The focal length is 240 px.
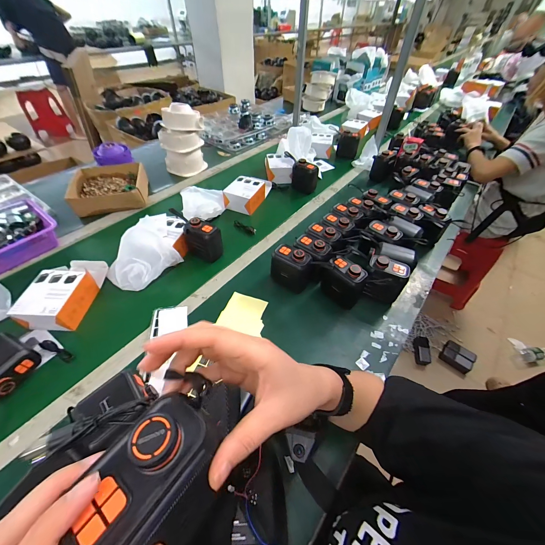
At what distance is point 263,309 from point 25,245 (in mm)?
612

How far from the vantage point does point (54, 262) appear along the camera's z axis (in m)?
0.667

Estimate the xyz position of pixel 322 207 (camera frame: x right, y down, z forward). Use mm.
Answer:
(167, -216, 808)

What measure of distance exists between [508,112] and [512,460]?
193.8 centimetres

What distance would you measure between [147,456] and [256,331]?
0.388 metres

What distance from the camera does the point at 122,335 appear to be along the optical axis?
1.902 ft

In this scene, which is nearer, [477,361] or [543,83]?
[543,83]

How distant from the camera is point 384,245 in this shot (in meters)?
0.562

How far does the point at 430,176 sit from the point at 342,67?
4.025 ft

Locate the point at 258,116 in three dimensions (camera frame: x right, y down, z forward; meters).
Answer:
(-0.072, -0.774, 1.207)

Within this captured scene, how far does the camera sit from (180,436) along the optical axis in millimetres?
145

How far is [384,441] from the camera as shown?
0.285 meters

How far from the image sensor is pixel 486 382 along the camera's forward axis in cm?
111.8

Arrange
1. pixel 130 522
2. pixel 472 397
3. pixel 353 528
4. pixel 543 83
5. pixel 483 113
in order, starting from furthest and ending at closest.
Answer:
pixel 483 113 → pixel 472 397 → pixel 543 83 → pixel 353 528 → pixel 130 522

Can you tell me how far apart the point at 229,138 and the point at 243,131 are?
77 mm

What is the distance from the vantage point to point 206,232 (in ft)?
1.960

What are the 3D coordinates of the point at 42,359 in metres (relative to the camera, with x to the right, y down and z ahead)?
(-0.447, 0.169, 0.472)

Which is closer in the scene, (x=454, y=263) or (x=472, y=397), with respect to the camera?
(x=472, y=397)

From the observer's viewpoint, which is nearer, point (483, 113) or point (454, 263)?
point (483, 113)

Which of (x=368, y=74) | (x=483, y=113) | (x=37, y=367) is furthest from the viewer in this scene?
(x=368, y=74)

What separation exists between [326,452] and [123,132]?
178.2 cm

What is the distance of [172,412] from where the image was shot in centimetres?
15.5

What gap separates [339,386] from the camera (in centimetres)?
26.0
